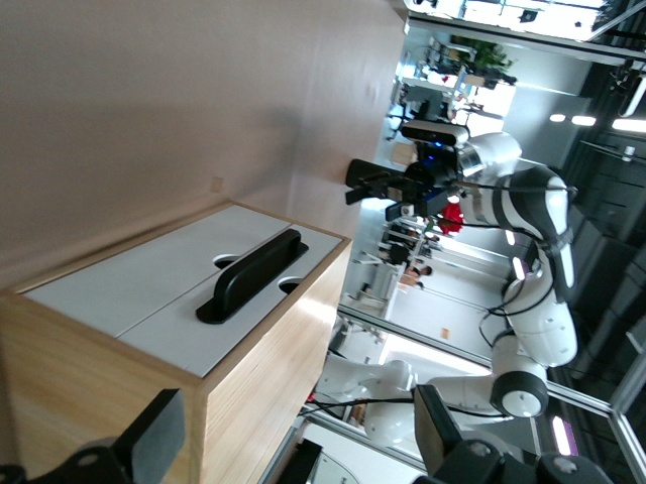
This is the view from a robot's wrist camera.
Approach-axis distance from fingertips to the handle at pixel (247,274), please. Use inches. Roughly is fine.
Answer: 8
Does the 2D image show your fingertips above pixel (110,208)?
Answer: no
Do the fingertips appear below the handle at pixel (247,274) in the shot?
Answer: yes
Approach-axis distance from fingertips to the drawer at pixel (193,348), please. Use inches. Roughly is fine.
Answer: 6
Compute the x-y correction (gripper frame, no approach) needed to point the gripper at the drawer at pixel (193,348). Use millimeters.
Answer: 94 left, 31 down
